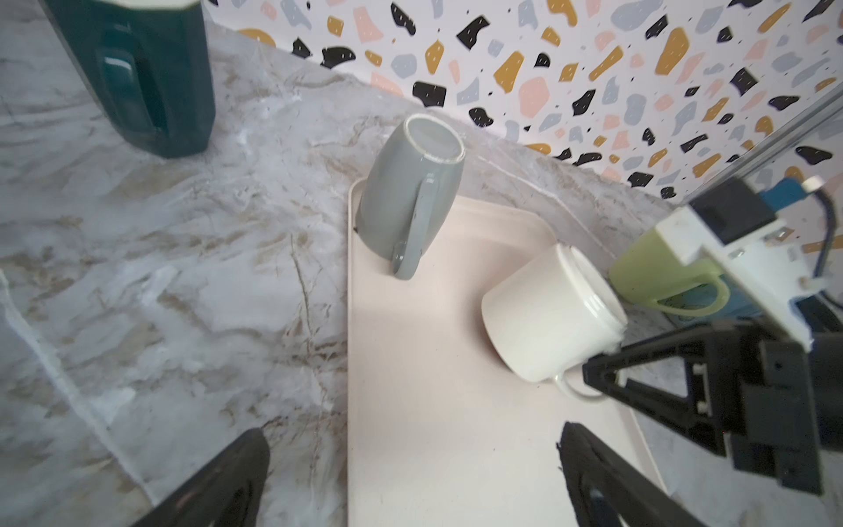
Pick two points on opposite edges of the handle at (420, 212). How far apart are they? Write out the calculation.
Real size ≈ 8.2 cm
Edges: (398, 278), (433, 174)
Size in pixels = sqrt((433 - 398)^2 + (278 - 174)^2) = 110 px
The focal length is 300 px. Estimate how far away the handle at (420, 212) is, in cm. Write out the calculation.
Distance = focal length * real size / size in pixels = 300 * 8.2 / 110 = 22.4 cm
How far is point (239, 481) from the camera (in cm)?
7.8
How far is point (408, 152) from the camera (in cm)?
21.2
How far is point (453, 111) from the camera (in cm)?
49.9
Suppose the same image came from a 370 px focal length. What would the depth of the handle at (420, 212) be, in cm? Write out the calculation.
Distance = focal length * real size / size in pixels = 370 * 8.2 / 110 = 27.6 cm
